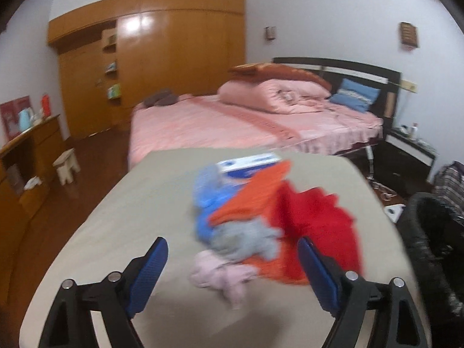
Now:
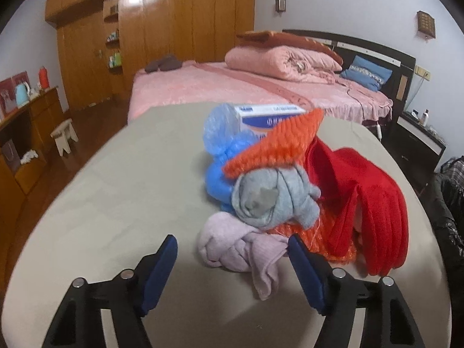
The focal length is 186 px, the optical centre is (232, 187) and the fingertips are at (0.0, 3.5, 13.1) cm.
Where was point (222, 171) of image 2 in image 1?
[207, 220]
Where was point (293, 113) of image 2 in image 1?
[266, 163]
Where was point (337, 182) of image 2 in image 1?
[294, 225]
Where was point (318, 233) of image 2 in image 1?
[280, 262]
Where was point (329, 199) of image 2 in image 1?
[290, 236]
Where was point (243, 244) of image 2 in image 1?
[220, 271]
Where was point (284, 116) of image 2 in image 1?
[261, 166]
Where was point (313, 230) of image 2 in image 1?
[277, 260]
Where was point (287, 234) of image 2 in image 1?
[256, 264]
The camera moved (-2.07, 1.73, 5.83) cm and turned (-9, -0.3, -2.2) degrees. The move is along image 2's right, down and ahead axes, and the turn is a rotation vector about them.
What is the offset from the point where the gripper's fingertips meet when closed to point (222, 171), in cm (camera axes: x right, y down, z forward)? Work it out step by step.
In image 1: (207, 220)
Lens distortion: too large to triangulate
Depth ≈ 15.4 cm
Right of the camera = (x − centre x) × depth / focal length = (222 − 232) × 15.4 / 186 = -0.8 cm
Down from the camera = (y − centre y) × depth / focal length = (171 − 187) × 15.4 / 186 = -1.3 cm
Offset = (right, down, depth) − fingertips = (-0.8, -1.3, 15.4) − (0.0, 3.5, 13.1) = (-0.8, -4.8, 2.3) cm
If I closed now, would that point be between the fingertips? no
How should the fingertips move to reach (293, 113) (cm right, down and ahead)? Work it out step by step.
In image 1: (266, 163)
Lens distortion: too large to triangulate
Depth ≈ 23.3 cm
Right of the camera ≈ 8.4 cm
Down from the camera ≈ -10.3 cm
Offset = (right, down, depth) − fingertips = (8.4, -10.3, 23.3) − (0.0, 3.5, 13.1) = (8.4, -13.8, 10.2) cm
If I closed now, would that point be between the fingertips? no
